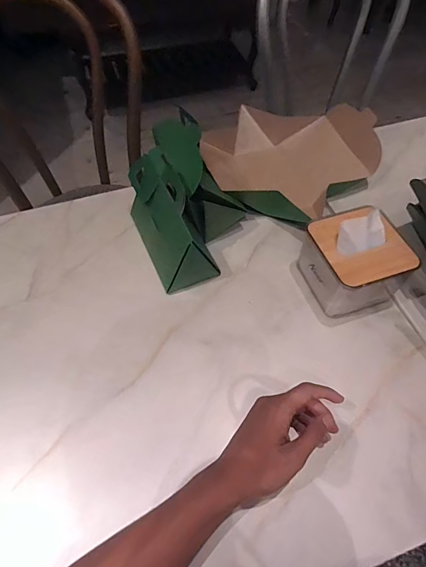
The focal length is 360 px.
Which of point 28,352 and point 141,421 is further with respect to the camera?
point 28,352

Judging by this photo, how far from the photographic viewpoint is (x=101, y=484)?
1.278ft

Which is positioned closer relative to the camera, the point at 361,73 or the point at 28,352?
the point at 28,352

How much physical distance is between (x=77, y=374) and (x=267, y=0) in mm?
838

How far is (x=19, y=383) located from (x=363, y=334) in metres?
0.445

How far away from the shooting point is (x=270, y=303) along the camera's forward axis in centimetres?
50.2

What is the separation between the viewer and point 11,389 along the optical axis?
0.439m

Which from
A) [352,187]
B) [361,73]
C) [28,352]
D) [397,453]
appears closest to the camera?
[397,453]

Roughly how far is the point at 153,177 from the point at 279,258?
220 mm

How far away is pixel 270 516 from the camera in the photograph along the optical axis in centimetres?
36.6

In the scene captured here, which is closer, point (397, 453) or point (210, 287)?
point (397, 453)

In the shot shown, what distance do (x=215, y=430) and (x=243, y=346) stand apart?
0.108 meters

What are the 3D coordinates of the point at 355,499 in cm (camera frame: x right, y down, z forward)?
(14.9, 22.6, 37.6)

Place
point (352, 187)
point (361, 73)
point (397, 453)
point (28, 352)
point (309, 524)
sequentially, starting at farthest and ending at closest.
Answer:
point (361, 73), point (352, 187), point (28, 352), point (397, 453), point (309, 524)

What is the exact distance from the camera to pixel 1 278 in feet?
1.686

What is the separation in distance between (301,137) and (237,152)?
0.123 metres

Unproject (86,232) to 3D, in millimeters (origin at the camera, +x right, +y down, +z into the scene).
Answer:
(-202, -81, 574)

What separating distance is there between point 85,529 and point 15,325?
265mm

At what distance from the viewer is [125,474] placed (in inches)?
15.51

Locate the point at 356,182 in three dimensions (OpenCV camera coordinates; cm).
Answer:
(24.8, -17.6, 62.1)

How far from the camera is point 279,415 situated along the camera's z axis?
13.78 inches

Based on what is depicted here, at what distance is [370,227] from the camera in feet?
1.518

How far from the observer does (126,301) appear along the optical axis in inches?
20.02
